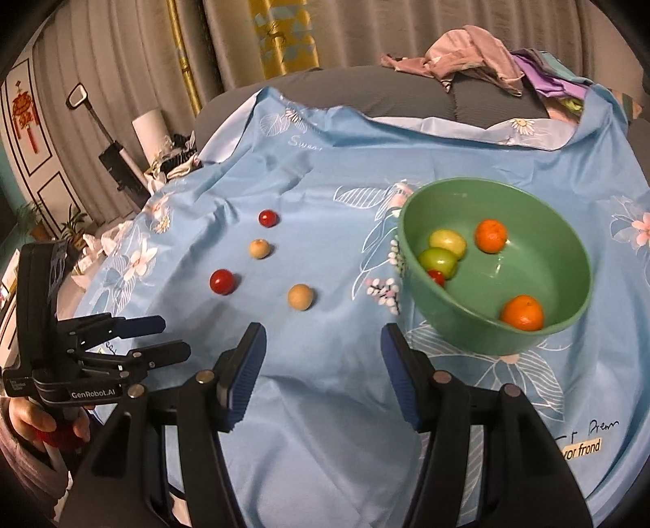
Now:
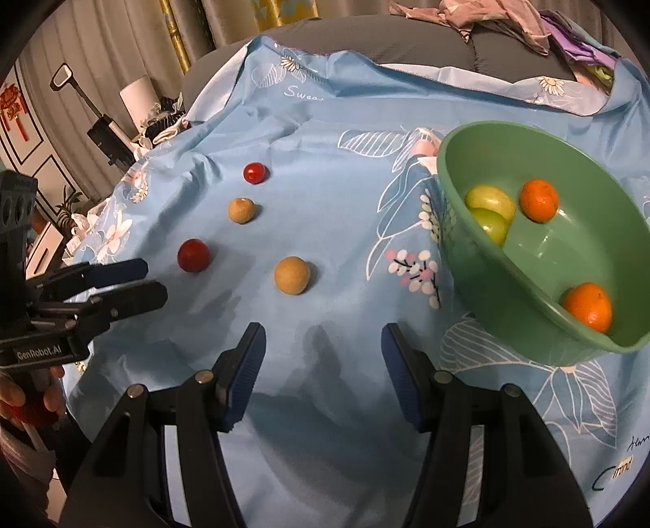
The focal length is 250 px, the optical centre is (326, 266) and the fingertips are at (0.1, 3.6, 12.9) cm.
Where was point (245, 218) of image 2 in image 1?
[262, 254]
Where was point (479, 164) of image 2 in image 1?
[439, 213]
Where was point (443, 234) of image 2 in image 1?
[406, 267]
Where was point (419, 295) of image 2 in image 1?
[384, 307]
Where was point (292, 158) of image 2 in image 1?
[298, 208]
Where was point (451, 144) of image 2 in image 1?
[412, 203]
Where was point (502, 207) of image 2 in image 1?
[454, 245]
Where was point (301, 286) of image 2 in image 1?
[307, 304]
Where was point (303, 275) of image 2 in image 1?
[308, 297]
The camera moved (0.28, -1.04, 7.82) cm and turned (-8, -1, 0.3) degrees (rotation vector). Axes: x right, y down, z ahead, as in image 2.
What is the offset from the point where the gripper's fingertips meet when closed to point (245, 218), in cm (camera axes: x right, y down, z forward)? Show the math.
Match in image 1: (262, 254)
Lens distortion: too large to triangulate
Depth ~ 23.3 cm
Right of the camera ~ -8.0 cm
Down from the camera ~ -4.7 cm
Offset = (right, down, depth) - fingertips = (-8.0, -4.7, 23.3) - (0.1, 3.6, 12.9) = (-8.1, -8.3, 10.4) cm
Between the fingers? no
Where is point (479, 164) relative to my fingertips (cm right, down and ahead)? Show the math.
Match in image 1: (439, 213)
Lens distortion: too large to triangulate
Depth ~ 17.3 cm
Right of the camera ~ 13.2 cm
Down from the camera ~ -8.8 cm
Offset = (right, down, depth) - fingertips = (13.2, -8.8, 17.3) - (0.1, 3.6, 12.9) = (13.1, -12.4, 4.4) cm
Between the fingers? no
